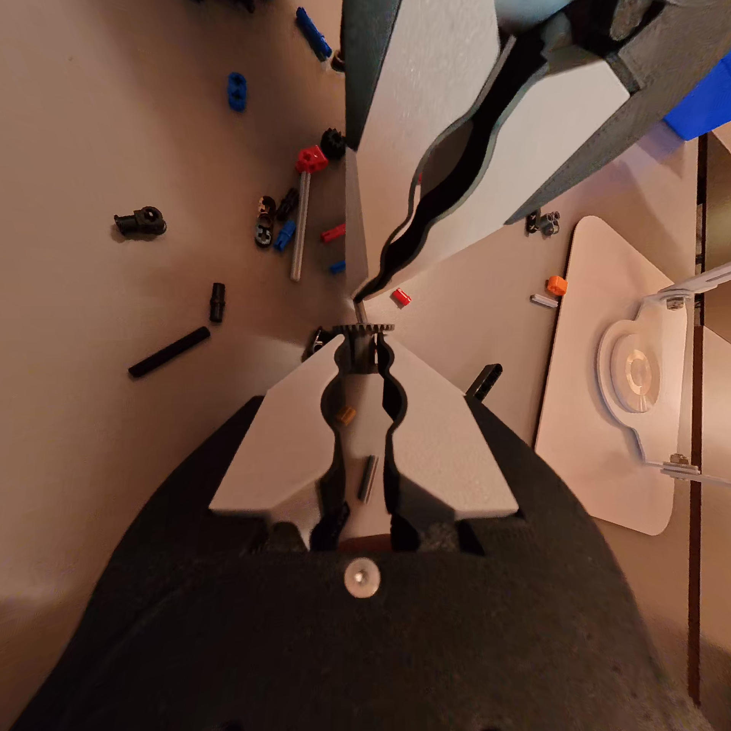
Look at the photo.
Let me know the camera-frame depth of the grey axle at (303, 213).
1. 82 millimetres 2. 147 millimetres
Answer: 2
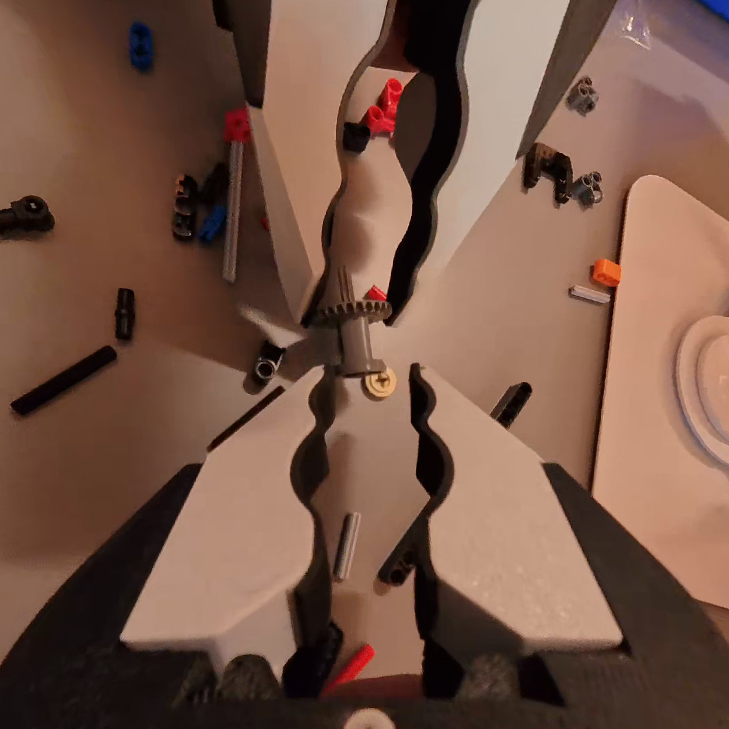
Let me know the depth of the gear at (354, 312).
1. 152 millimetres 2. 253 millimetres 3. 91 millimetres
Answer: 1
